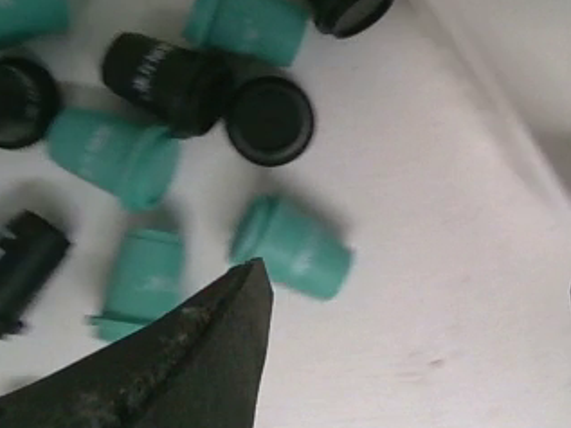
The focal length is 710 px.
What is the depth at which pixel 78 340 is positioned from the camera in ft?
0.983

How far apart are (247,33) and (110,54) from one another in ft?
0.170

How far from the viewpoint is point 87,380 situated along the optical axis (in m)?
0.090

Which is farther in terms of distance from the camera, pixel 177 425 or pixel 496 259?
pixel 496 259

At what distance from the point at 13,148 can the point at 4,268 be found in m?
0.049

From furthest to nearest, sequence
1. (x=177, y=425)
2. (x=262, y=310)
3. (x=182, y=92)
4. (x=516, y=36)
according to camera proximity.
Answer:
(x=516, y=36)
(x=182, y=92)
(x=262, y=310)
(x=177, y=425)

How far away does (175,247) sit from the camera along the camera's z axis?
27.7 centimetres

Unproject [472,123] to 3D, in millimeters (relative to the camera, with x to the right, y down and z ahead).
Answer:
(79, -38, 289)

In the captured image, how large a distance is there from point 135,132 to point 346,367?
127mm

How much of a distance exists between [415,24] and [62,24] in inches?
5.51

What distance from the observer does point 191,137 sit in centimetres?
29.3

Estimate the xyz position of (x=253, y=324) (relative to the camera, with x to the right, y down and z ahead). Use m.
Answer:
(-0.006, 0.020, 0.131)

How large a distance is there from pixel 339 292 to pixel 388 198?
44 millimetres

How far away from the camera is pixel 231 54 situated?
28.3 centimetres

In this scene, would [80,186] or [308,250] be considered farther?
[80,186]

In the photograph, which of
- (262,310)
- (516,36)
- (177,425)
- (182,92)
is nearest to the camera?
(177,425)

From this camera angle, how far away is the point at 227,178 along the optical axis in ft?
0.963

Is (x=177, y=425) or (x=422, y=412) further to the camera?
(x=422, y=412)

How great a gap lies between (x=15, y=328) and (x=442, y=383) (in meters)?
0.168

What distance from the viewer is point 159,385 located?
0.090m

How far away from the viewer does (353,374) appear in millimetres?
295

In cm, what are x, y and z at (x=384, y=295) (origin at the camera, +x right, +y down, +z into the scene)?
(4.2, 3.4, 29.3)

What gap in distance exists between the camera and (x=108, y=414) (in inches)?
3.08
